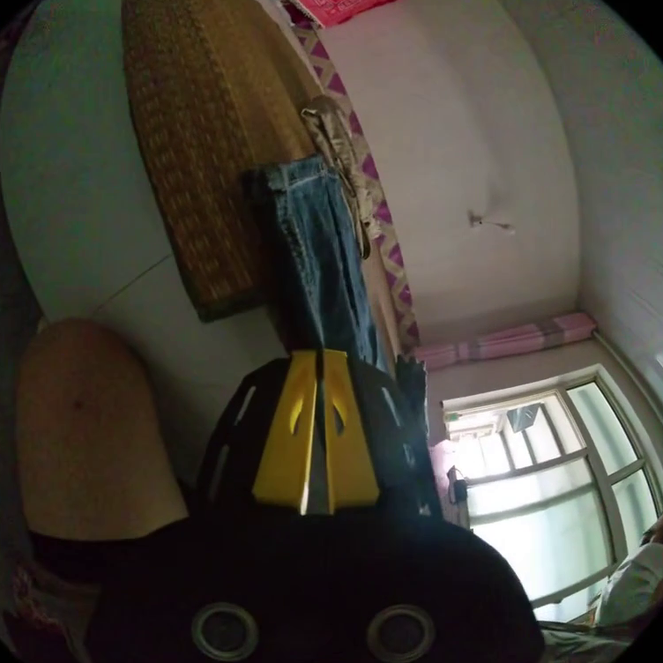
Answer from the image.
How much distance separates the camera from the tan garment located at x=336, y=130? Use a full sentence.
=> From the viewpoint of this photo, the tan garment located at x=336, y=130 is 0.42 m away.
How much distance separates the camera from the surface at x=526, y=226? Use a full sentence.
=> From the viewpoint of this photo, the surface at x=526, y=226 is 1.90 m away.
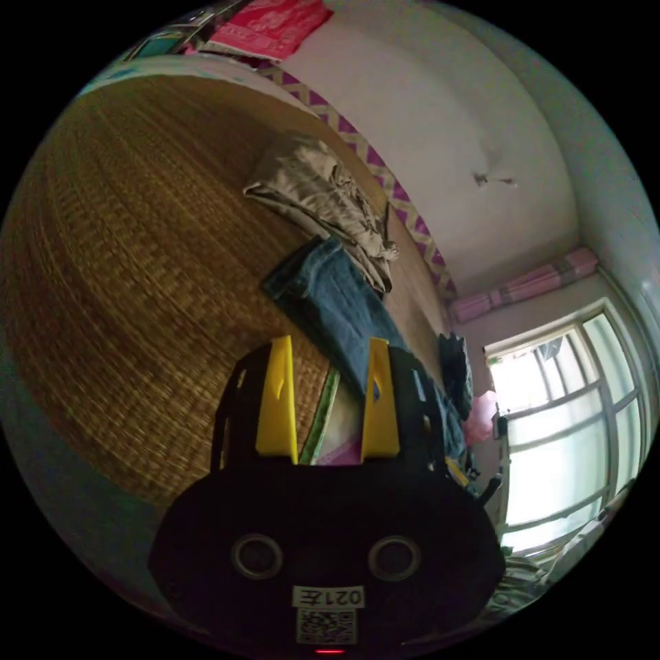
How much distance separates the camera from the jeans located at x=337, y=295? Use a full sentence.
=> From the viewpoint of this photo, the jeans located at x=337, y=295 is 0.35 m away.
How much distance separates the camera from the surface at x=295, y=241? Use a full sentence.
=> From the viewpoint of this photo, the surface at x=295, y=241 is 0.32 m away.
